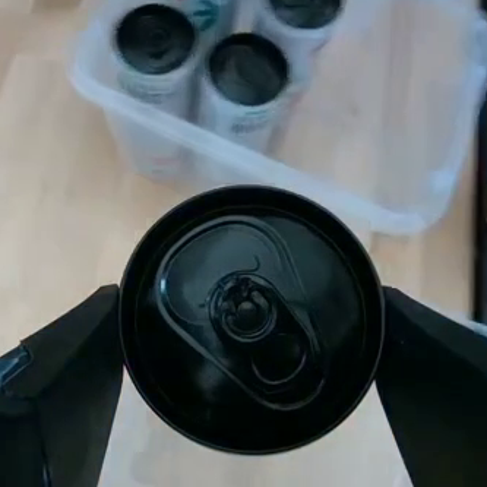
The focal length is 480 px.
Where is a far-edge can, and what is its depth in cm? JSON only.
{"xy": [244, 78], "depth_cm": 29.9}
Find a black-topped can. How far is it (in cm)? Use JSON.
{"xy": [250, 291], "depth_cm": 10.0}
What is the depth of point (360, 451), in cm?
38.6
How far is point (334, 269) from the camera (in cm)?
9.9
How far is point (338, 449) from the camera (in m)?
0.39
